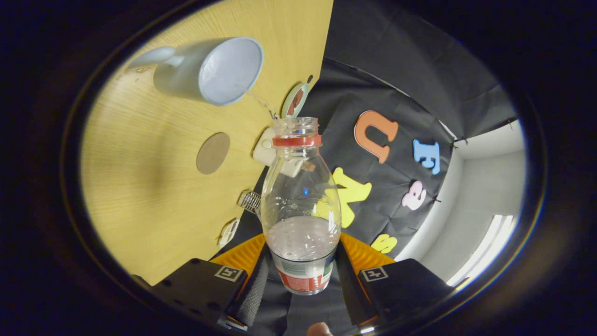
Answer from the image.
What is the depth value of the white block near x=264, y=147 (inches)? 19.0 in
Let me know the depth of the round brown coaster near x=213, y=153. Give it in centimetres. 33.1 cm
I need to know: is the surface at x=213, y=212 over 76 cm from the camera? No
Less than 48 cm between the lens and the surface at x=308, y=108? No
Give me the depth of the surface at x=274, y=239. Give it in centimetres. 10.1 cm
